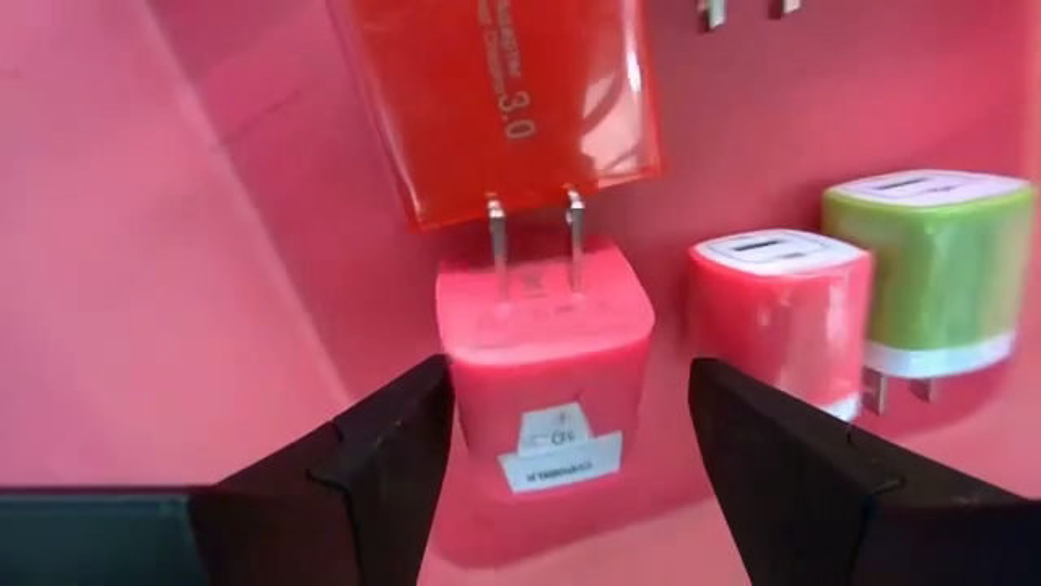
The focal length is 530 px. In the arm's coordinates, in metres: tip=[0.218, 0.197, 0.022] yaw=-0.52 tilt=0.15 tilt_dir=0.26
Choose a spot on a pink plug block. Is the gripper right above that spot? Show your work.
Pink plug block: pixel (545, 373)
Going straight down, the gripper lands at: (572, 389)
Error right in the picture ~ -0.009 m
Error up in the picture ~ 0.013 m
Picture right, in the arm's axes = (cos(yaw), sin(yaw)) = (cos(-0.52), sin(-0.52)) = (0.868, -0.497)
Picture up, in the arm's axes = (-sin(yaw), cos(yaw)) = (0.497, 0.868)
Move = error right * picture right + error up * picture up = -0.009 * (0.868, -0.497) + 0.013 * (0.497, 0.868) = (-0.001, 0.016) m
Target = tip + move = (0.218, 0.197) + (-0.001, 0.016) = (0.217, 0.213) m
Length of the move = sqrt((-0.001)**2 + 0.016**2) = 0.016 m
Lined up (within 0.02 m)? 0.016 < 0.02, so yes
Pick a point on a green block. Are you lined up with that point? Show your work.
Green block: pixel (927, 262)
Going straight down, the gripper lands at: (572, 389)
Error right in the picture ~ 0.060 m
Error up in the picture ~ 0.028 m
Picture right, in the arm's axes = (cos(yaw), sin(yaw)) = (cos(-0.52), sin(-0.52)) = (0.868, -0.497)
Picture up, in the arm's axes = (-sin(yaw), cos(yaw)) = (0.497, 0.868)
Move = error right * picture right + error up * picture up = 0.060 * (0.868, -0.497) + 0.028 * (0.497, 0.868) = (0.066, -0.006) m
Target = tip + move = (0.218, 0.197) + (0.066, -0.006) = (0.284, 0.191) m
Length of the move = sqrt(0.066**2 + (-0.006)**2) = 0.066 m
Lined up (within 0.02 m)? 0.066 >= 0.02, so no
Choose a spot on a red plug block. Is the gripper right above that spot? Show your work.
Red plug block: pixel (496, 98)
Going straight down, the gripper lands at: (572, 389)
Error right in the picture ~ -0.016 m
Error up in the picture ~ 0.054 m
Picture right, in the arm's axes = (cos(yaw), sin(yaw)) = (cos(-0.52), sin(-0.52)) = (0.868, -0.497)
Picture up, in the arm's axes = (-sin(yaw), cos(yaw)) = (0.497, 0.868)
Move = error right * picture right + error up * picture up = -0.016 * (0.868, -0.497) + 0.054 * (0.497, 0.868) = (0.013, 0.055) m
Target = tip + move = (0.218, 0.197) + (0.013, 0.055) = (0.231, 0.252) m
Length of the move = sqrt(0.013**2 + 0.055**2) = 0.057 m
Lined up (within 0.02 m)? 0.057 >= 0.02, so no
